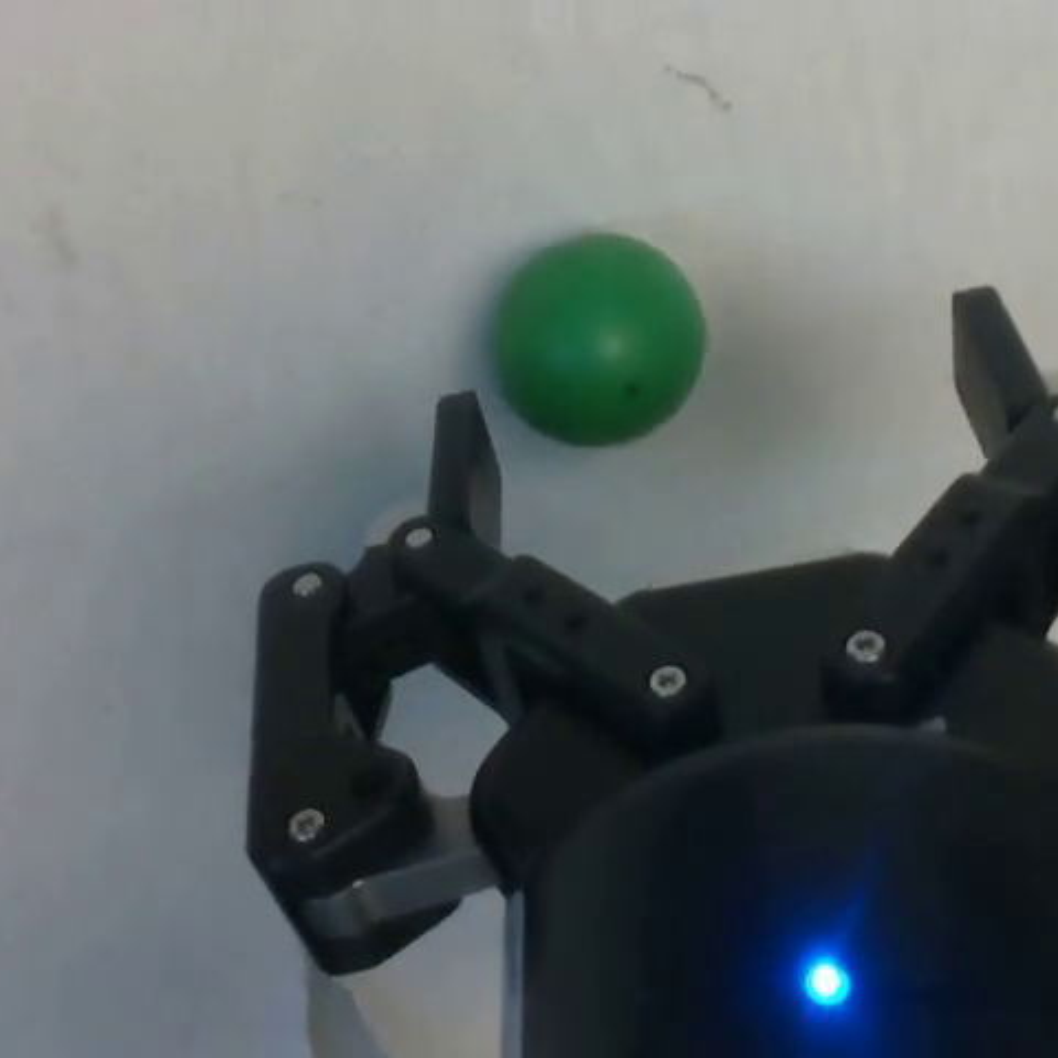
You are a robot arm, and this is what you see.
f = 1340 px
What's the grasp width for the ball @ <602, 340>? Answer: ~43 mm.
